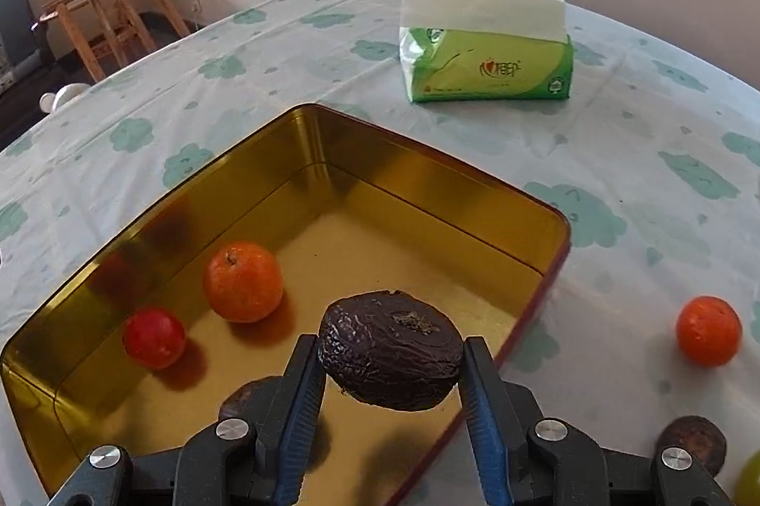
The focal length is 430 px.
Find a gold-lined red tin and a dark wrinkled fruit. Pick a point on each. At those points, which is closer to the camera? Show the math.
Gold-lined red tin: at (422, 188), depth: about 24.0 cm
Dark wrinkled fruit: at (387, 332), depth: about 10.6 cm
Compare the depths: 10.6 < 24.0
Closer: dark wrinkled fruit
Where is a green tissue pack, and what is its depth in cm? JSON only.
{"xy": [485, 61], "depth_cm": 30.1}
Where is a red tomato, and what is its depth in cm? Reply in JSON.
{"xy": [153, 337], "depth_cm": 17.9}
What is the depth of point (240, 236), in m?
0.25
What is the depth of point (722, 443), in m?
0.13
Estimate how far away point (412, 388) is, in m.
0.10
